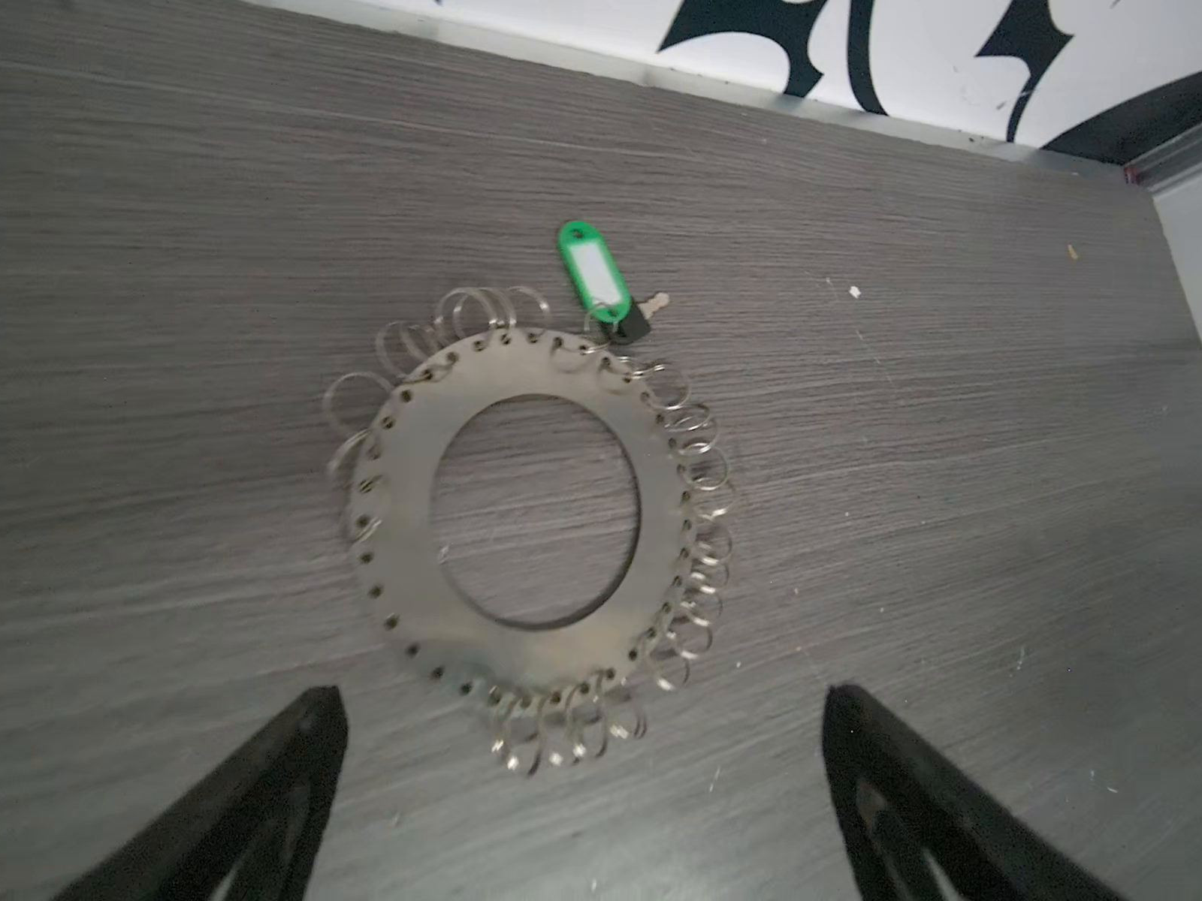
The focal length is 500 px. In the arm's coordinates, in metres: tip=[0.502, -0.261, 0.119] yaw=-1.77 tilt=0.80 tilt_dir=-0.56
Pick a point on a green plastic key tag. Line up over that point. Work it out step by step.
Green plastic key tag: pixel (592, 267)
Where the gripper would land: (479, 655)
Gap right in the image ≈ 0.042 m
Gap up in the image ≈ 0.150 m
Image right, in the arm's axes = (cos(yaw), sin(yaw)) = (cos(-1.77), sin(-1.77)) = (-0.198, -0.980)
Image up, in the arm's axes = (-sin(yaw), cos(yaw)) = (0.980, -0.198)
Move = gap right × image right + gap up × image up = 0.042 × (-0.198, -0.980) + 0.150 × (0.980, -0.198) = (0.139, -0.071) m
Target = tip + move = (0.502, -0.261) + (0.139, -0.071) = (0.641, -0.332) m
Length of the move = √(0.139² + (-0.071)²) = 0.156 m
Lined up to begin with (within 0.02 m)? 0.156 ≥ 0.02, so no
